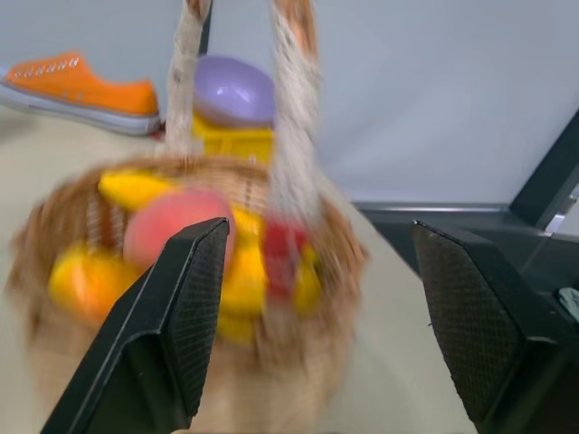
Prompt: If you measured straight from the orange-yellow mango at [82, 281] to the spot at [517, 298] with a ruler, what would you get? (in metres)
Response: Just about 0.182 m.

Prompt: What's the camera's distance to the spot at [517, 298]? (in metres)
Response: Approximately 0.062 m.

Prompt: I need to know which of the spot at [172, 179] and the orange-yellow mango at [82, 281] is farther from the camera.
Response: The spot at [172, 179], by depth.

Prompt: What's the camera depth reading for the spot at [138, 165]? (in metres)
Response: Depth: 0.266 m.

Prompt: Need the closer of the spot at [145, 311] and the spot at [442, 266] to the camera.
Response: The spot at [145, 311], I think.

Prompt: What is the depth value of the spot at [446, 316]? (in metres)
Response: Close to 0.082 m.

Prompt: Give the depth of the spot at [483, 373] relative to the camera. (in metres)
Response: 0.067 m.

